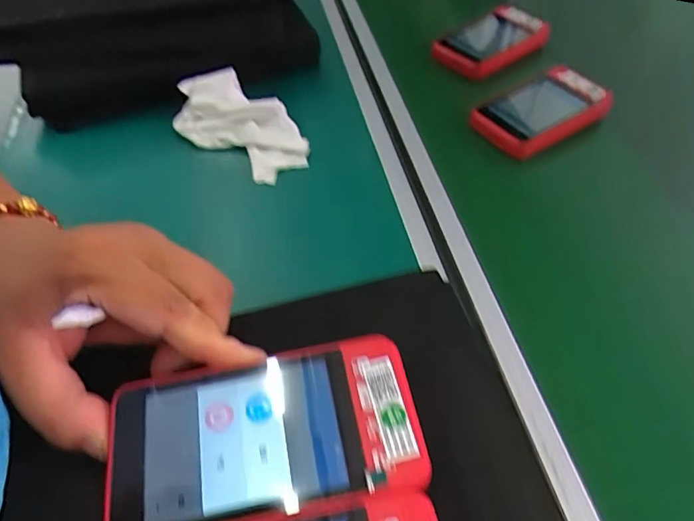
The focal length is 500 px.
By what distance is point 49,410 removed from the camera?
194 mm

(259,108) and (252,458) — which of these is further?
(259,108)

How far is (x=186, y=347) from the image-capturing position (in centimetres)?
20.6

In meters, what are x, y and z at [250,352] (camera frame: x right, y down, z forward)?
(-0.041, 0.039, 0.214)

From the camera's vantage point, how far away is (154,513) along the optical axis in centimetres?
17.8

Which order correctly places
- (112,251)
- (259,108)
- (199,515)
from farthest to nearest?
(259,108) > (112,251) > (199,515)

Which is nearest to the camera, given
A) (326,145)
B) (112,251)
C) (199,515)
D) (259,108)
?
(199,515)

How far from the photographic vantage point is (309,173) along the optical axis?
496 mm

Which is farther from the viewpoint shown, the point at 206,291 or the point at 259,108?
the point at 259,108

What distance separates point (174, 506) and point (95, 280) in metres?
0.090

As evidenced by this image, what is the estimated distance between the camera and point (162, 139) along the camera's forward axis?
428mm

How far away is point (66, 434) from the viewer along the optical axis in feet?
0.640

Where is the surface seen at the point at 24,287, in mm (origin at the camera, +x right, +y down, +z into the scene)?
(-131, 11, 203)

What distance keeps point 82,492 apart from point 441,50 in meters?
0.482

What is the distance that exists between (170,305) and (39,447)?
0.074 metres

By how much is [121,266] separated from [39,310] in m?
0.037

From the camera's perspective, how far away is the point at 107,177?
1.544ft

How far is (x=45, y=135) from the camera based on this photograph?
1.441 feet

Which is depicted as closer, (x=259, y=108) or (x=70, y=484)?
(x=70, y=484)

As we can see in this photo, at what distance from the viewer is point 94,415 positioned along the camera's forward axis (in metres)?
0.198

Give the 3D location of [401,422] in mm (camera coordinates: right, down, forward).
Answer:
(21, 63, 195)

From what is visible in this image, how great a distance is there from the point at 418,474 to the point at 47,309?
160 mm

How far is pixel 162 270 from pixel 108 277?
23mm
